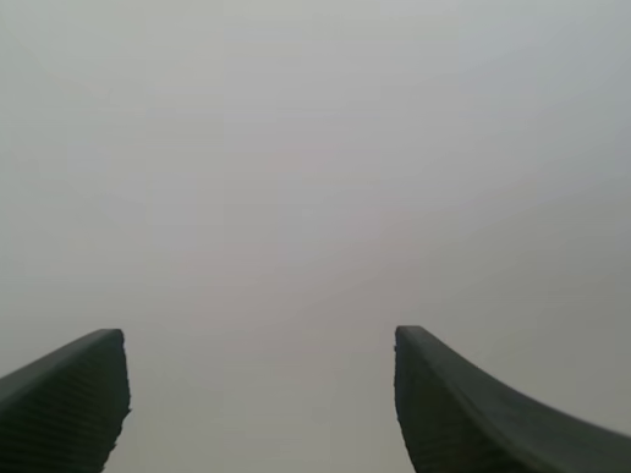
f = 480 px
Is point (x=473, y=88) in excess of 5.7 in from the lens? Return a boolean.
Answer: True
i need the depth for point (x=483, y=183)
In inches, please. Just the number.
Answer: 13.7
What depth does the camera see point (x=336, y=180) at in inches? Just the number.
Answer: 13.5
